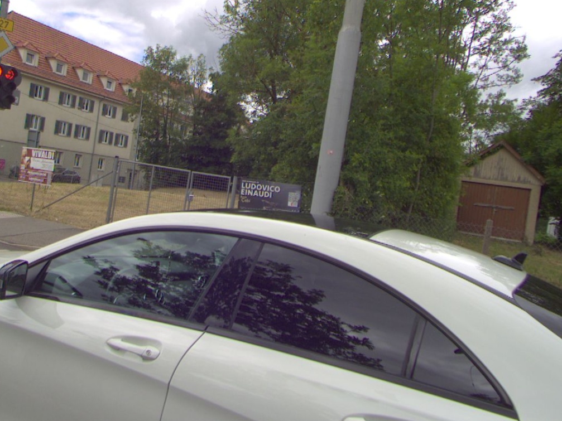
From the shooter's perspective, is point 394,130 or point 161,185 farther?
point 161,185

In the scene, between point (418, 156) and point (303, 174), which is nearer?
point (418, 156)

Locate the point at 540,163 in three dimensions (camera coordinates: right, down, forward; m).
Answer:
(9.74, -1.78, 22.74)

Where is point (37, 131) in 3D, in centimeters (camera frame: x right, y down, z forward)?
(-2188, -682, 4671)

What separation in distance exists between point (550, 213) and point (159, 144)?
27.3 meters

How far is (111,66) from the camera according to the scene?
206 feet

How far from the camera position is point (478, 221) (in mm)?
23513

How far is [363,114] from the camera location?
11.9 metres

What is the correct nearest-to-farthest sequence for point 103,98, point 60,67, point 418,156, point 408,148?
point 418,156
point 408,148
point 60,67
point 103,98

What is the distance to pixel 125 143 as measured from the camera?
62.7 meters

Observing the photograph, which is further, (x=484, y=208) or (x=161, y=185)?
(x=161, y=185)

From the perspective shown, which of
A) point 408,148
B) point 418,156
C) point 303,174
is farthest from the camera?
point 303,174

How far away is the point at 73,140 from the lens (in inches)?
2150

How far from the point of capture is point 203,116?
46.0 metres

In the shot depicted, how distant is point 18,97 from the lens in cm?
1106

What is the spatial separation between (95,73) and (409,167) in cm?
5442

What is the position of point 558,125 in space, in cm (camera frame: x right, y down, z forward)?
(1023, -313, 2231)

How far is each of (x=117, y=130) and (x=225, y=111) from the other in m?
20.0

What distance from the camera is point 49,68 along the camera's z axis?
50.9 metres

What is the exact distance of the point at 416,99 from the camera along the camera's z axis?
1317 cm

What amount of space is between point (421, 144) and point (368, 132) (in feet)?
5.20

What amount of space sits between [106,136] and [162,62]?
2033 centimetres

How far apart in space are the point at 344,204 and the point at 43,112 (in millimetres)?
47883
